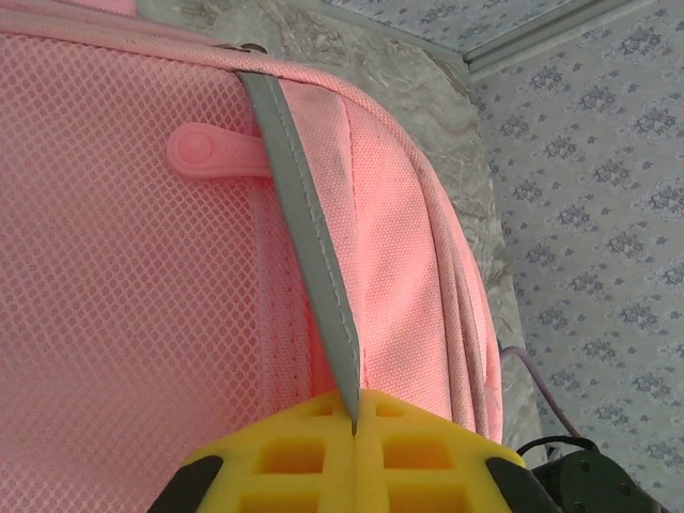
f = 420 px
closest to lens, the spot at (173, 219) or the spot at (530, 63): the spot at (173, 219)
closest to lens, the spot at (234, 91) or the spot at (329, 293): the spot at (329, 293)
closest to lens, the spot at (591, 18) or the spot at (168, 403): the spot at (168, 403)
distance camera to the spot at (558, 104): 0.681 metres
3D dist the spot at (168, 403) to the spot at (558, 104): 0.751 metres
